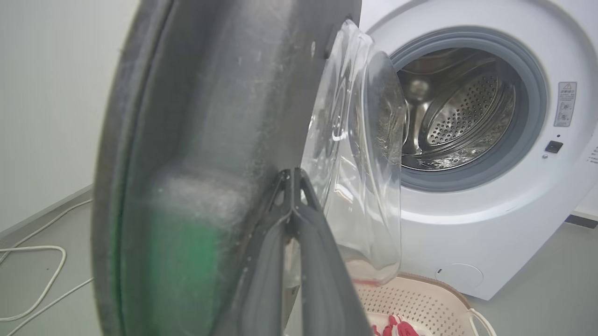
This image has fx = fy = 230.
Input: How far away from the viewer does pixel 82,112 sit?
Output: 70.5 cm
Input: How far away from the viewer does pixel 397,289 sit?
Output: 55.4 cm
Input: How far away from the viewer does pixel 520,261 sit?
Output: 52.8 cm
Input: How far away from the viewer does pixel 421,321 sit?
Output: 55.4 cm
Input: How far away from the viewer does pixel 509,243 sit?
Output: 51.8 cm
Input: How far away from the viewer does pixel 73,194 sit?
Output: 79.5 cm
Input: So how far away from us is pixel 67,229 in this picture?
Output: 75.6 cm
